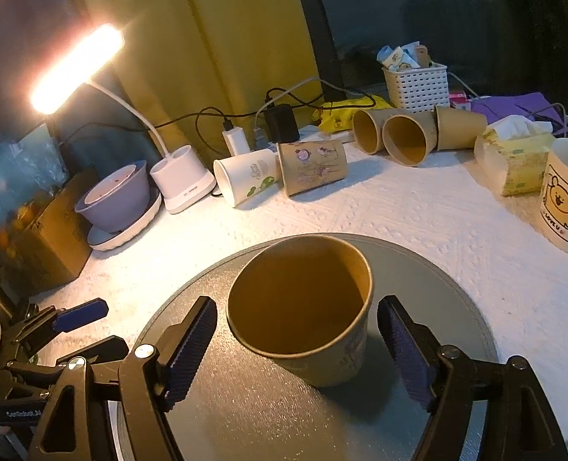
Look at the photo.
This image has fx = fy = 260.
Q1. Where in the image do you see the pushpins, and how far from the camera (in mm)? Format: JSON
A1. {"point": null, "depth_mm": null}

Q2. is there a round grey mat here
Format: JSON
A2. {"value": true}

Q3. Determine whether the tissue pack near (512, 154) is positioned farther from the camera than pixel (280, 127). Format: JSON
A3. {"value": false}

